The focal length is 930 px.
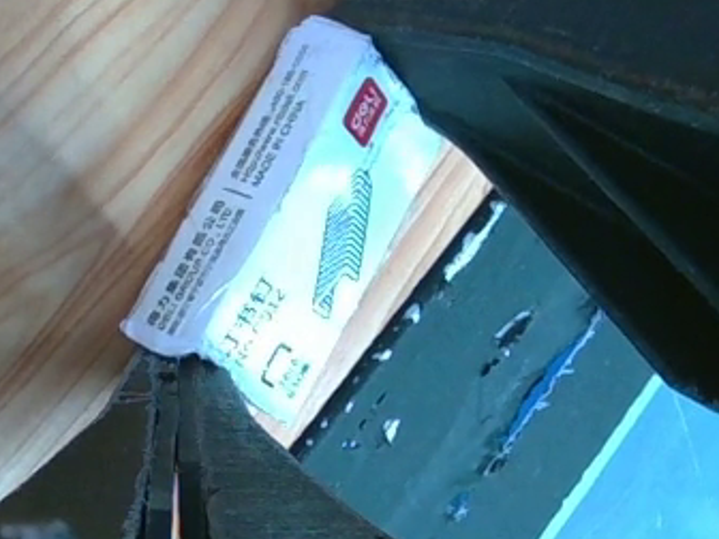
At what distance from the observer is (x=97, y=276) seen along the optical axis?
0.443 ft

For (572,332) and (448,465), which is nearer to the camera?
(448,465)

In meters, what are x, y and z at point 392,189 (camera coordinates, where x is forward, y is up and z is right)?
(0.151, 0.013, 0.005)

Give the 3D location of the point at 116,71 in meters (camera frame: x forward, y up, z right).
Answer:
(0.124, 0.028, -0.034)

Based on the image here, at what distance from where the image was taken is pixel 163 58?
130 mm

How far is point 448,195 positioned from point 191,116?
0.240 feet

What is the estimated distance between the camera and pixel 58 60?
0.117 meters

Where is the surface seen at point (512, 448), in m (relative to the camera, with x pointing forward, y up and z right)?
(0.250, -0.046, 0.038)

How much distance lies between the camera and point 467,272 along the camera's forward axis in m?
0.211

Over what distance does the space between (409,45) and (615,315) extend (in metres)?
0.050

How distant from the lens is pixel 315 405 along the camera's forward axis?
189mm

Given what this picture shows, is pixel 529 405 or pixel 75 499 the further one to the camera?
pixel 529 405

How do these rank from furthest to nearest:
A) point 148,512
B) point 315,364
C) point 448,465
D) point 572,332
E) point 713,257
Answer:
1. point 572,332
2. point 448,465
3. point 315,364
4. point 713,257
5. point 148,512

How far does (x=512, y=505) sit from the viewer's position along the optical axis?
0.264 m

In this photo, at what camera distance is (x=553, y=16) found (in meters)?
0.114

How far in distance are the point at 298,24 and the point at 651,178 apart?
58mm

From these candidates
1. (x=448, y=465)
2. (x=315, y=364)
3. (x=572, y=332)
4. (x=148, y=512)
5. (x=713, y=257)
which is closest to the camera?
(x=148, y=512)

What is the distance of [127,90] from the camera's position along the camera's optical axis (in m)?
0.127

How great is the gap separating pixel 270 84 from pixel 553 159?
43 mm

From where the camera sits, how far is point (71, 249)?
129mm

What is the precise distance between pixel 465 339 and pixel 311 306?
0.269 feet

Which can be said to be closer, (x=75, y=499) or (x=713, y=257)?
(x=75, y=499)

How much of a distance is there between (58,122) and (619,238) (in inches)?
3.24
